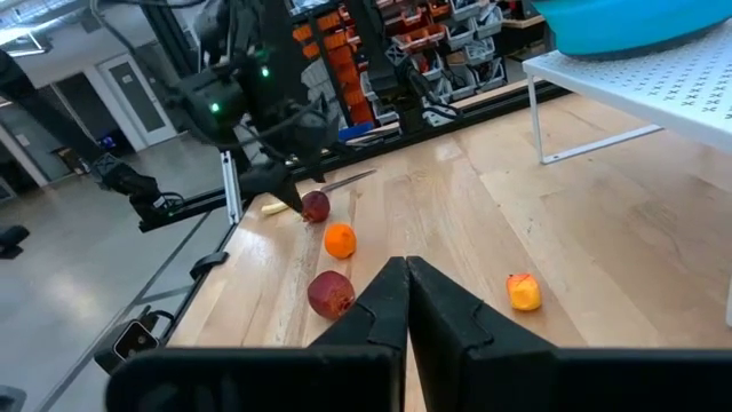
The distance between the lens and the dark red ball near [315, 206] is 55.9 cm.
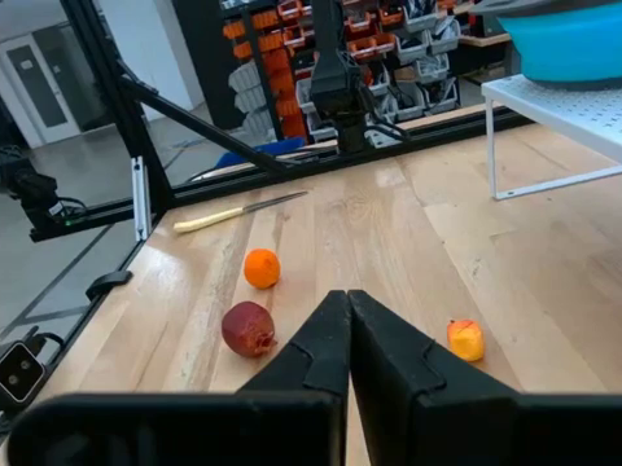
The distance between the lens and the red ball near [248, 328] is 35.2 cm.
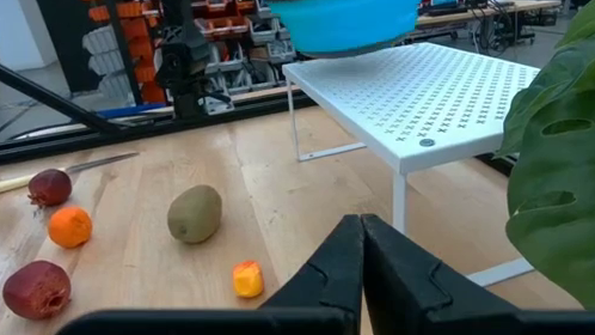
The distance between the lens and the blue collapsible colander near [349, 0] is 32.6 cm.
